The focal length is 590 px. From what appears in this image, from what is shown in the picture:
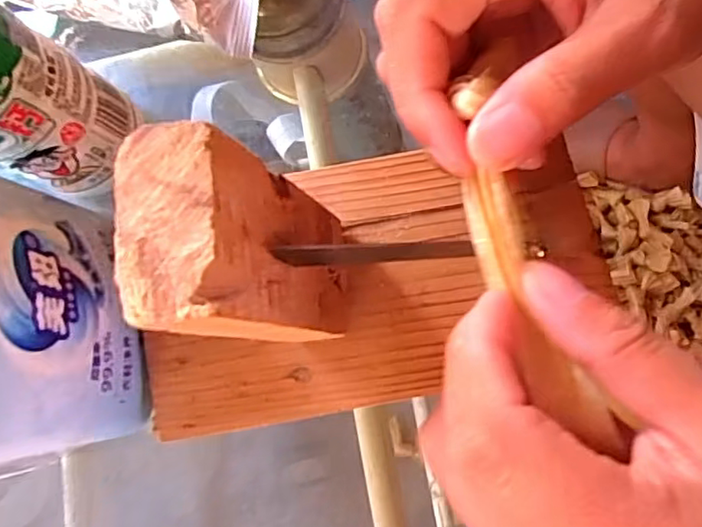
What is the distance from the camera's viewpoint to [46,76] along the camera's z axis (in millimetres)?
216

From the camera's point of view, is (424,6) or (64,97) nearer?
(424,6)

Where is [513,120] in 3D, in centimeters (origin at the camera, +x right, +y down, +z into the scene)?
(4.2, -3.7, 14.4)

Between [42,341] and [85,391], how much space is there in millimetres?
25

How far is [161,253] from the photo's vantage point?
0.410 feet

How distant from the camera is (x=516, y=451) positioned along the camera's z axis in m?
0.12

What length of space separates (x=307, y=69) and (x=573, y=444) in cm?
31.0

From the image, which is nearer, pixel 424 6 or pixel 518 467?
pixel 518 467

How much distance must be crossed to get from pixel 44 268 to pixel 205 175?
8.9 cm

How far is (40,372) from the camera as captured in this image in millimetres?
181

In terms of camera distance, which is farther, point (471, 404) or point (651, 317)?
point (651, 317)

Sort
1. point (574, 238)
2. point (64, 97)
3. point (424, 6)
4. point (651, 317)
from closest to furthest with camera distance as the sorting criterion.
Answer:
point (424, 6) → point (574, 238) → point (64, 97) → point (651, 317)

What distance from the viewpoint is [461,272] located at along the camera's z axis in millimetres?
205

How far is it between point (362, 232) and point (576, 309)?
0.09 metres

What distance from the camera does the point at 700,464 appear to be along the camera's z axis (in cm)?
12.7

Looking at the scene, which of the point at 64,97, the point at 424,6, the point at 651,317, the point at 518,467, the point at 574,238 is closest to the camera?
the point at 518,467

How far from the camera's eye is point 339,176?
220 millimetres

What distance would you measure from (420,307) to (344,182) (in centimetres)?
5.4

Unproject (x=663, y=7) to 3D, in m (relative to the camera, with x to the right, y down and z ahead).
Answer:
(0.082, -0.067, 0.140)

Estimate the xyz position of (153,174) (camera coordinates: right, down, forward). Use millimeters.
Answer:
(-39, -19, 128)

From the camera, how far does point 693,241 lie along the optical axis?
59.8 cm

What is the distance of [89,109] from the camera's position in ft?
0.78
